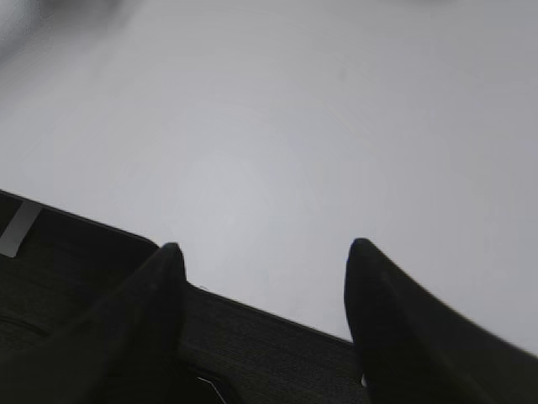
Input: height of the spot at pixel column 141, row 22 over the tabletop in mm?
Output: 0
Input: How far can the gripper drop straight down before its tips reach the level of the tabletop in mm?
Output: 197
